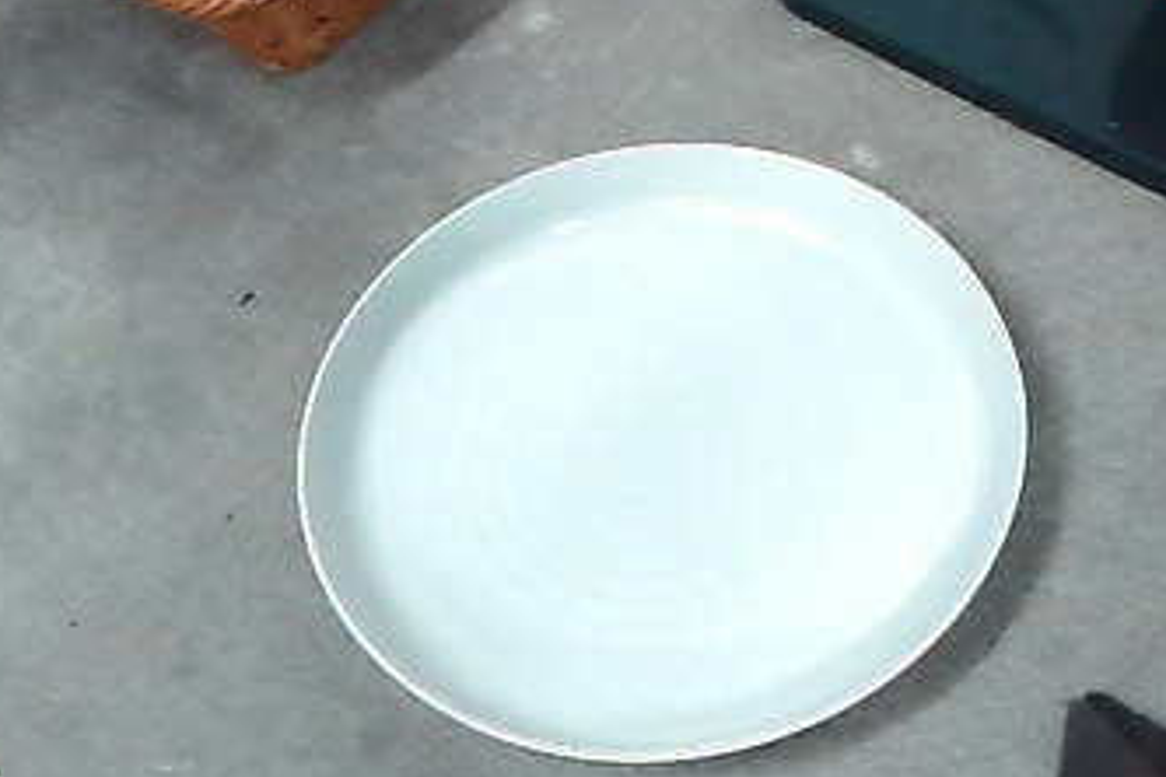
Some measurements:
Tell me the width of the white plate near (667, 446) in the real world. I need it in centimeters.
Somewhere near 18.3 centimeters.
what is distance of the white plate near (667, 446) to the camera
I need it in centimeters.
I'd say 41.2 centimeters.
